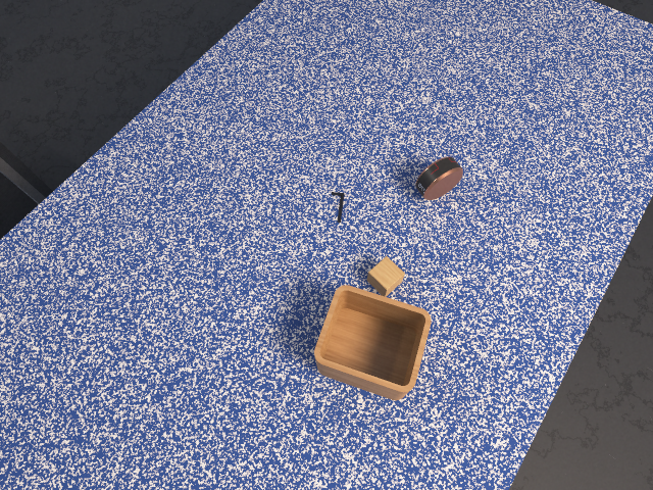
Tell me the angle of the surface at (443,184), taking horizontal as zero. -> 89°.
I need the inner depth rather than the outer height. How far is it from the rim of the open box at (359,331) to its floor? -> 0.091 meters.
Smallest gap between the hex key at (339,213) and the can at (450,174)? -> 0.134 meters.
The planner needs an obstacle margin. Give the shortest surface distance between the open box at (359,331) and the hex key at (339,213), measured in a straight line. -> 0.158 meters.
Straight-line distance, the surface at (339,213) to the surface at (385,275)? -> 0.161 meters.
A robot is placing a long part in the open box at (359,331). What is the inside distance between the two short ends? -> 0.132 meters.
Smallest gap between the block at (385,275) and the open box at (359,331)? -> 0.032 meters.
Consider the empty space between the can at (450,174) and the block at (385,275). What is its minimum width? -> 0.141 meters.
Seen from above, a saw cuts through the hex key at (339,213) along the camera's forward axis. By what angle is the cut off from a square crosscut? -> 83°.
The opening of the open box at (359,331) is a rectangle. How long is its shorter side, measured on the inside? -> 0.109 meters.
